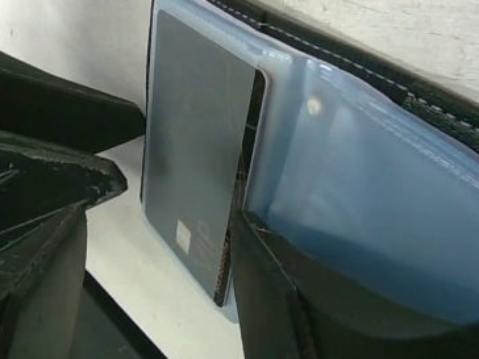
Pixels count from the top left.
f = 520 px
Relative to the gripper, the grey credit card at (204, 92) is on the right.
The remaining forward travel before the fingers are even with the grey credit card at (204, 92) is 3 cm.
